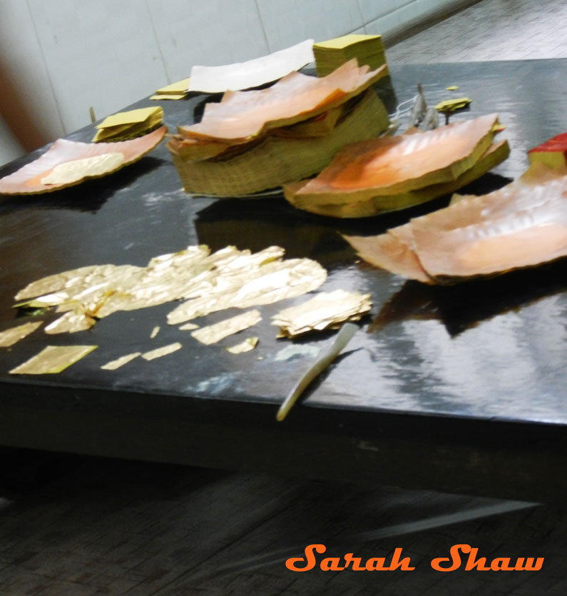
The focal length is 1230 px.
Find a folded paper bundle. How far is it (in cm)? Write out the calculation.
Location: (401, 170)
Opposite edges: (290, 202), (506, 142)
Span in pixels = √((506 − 290)² + (202 − 142)²) = 224 px
Physical span ≈ 15.3 cm
Distance from the camera = focal length × physical span / span in pixels = 1230 × 15.3 / 224 = 84.0 cm
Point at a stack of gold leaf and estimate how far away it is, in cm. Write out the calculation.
Location: (173, 284)
Opposite edges: (15, 305), (325, 271)
Span in pixels = √((325 − 15)² + (305 − 271)²) = 312 px
Physical span ≈ 20.6 cm
Distance from the camera = focal length × physical span / span in pixels = 1230 × 20.6 / 312 = 81.2 cm
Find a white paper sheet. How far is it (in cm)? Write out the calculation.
Location: (250, 71)
Opposite edges: (189, 86), (312, 55)
Span in pixels = √((312 − 189)² + (86 − 55)²) = 127 px
Physical span ≈ 12.9 cm
Distance from the camera = focal length × physical span / span in pixels = 1230 × 12.9 / 127 = 124.9 cm
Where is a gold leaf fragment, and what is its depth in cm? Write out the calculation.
Location: (322, 312)
Opposite edges: (272, 324), (369, 299)
Span in pixels = √((369 − 272)² + (324 − 299)²) = 100 px
Physical span ≈ 5.8 cm
Distance from the camera = focal length × physical span / span in pixels = 1230 × 5.8 / 100 = 71.3 cm
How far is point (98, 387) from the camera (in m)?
0.719
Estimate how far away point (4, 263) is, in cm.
94.9
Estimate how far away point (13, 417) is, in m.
0.779
